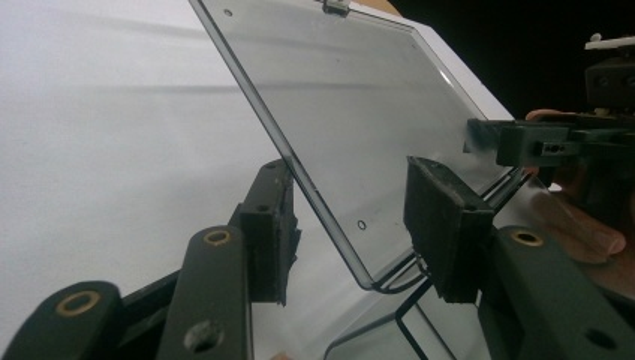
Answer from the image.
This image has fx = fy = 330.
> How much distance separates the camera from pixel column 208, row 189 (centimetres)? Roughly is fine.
Estimated at 13 centimetres.
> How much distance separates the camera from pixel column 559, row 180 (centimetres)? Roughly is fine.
Estimated at 24 centimetres.
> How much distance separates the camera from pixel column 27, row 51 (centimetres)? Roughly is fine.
Estimated at 12 centimetres.
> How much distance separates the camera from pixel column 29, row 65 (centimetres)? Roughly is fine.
Estimated at 12 centimetres.
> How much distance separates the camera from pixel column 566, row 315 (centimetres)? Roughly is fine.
Estimated at 5 centimetres.
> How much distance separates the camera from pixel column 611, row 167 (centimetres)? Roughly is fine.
Estimated at 21 centimetres.
